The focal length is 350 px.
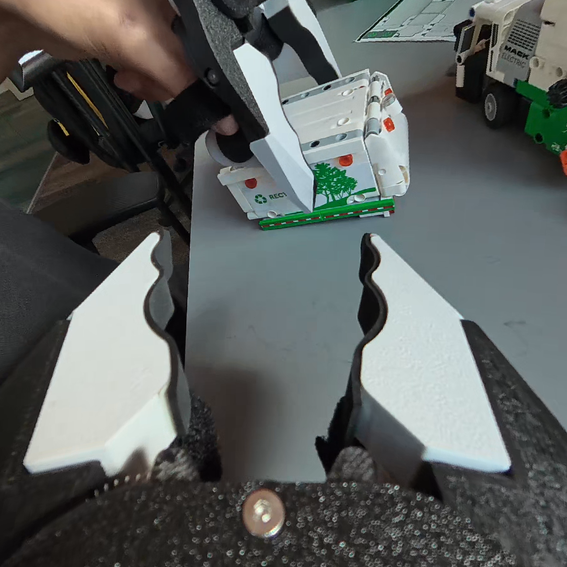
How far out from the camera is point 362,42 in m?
0.392

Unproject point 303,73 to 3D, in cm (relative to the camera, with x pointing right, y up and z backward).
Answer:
(2.1, 24.5, -39.8)

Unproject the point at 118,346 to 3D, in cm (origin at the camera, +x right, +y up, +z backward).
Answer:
(-3.8, -1.4, -8.0)

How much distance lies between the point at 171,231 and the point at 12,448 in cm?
154.7

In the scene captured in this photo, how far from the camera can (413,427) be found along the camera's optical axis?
67 millimetres

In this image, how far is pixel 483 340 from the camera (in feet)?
0.282

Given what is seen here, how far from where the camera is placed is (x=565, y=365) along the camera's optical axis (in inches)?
6.41

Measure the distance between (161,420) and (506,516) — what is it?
0.195 feet

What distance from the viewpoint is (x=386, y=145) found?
0.199 meters

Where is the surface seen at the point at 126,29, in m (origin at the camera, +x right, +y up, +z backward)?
(-0.075, 0.123, -0.160)

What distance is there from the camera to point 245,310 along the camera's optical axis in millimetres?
231

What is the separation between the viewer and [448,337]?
0.282ft

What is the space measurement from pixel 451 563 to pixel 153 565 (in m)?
0.038

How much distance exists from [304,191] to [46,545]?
0.639 feet

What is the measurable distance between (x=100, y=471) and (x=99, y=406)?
0.012 meters

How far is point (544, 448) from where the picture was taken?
2.54 inches

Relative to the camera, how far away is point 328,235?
24.7 centimetres

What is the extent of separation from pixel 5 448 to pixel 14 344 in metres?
0.185
